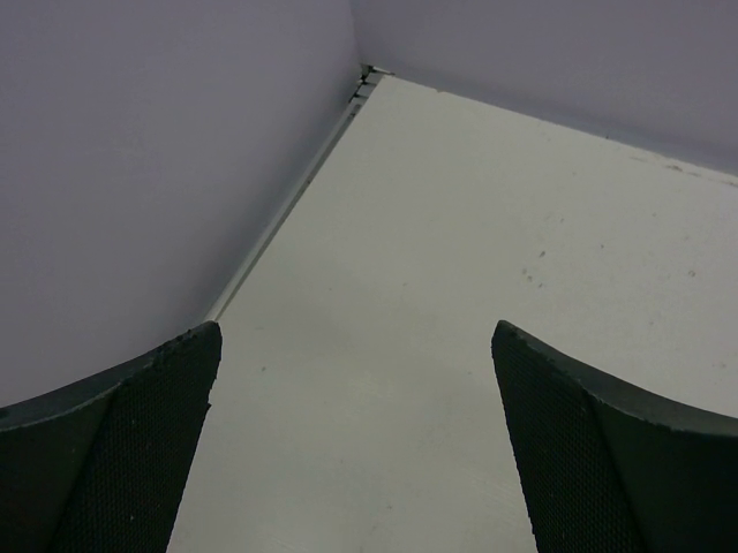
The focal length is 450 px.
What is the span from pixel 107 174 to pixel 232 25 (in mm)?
192

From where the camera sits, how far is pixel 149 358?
105 millimetres

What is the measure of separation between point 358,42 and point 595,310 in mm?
509

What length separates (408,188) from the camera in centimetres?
58.9

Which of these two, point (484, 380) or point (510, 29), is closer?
point (484, 380)

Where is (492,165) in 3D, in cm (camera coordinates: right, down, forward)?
(15.4, -15.2, 59.4)

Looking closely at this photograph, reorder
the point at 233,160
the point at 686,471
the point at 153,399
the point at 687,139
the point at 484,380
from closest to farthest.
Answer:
the point at 686,471 → the point at 153,399 → the point at 484,380 → the point at 233,160 → the point at 687,139

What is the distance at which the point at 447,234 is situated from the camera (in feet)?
1.815

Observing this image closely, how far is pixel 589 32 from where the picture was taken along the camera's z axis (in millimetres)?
515

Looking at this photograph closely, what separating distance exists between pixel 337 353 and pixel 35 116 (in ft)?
1.093

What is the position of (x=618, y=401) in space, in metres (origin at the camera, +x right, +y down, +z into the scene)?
(0.044, 0.022, 0.081)

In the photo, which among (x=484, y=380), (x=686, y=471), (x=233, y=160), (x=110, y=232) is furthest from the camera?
(x=233, y=160)

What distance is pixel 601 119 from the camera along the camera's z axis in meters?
0.598

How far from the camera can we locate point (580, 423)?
9.0 cm

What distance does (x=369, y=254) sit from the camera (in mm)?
551

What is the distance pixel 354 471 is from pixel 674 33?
1.869ft

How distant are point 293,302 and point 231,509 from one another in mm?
224

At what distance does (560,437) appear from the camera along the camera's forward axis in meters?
0.098

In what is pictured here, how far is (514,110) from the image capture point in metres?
0.634

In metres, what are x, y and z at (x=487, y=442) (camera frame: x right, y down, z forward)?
(0.110, 0.161, 0.444)

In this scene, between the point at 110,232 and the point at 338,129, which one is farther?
the point at 338,129

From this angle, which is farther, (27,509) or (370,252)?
(370,252)

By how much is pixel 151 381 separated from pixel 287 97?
0.535m
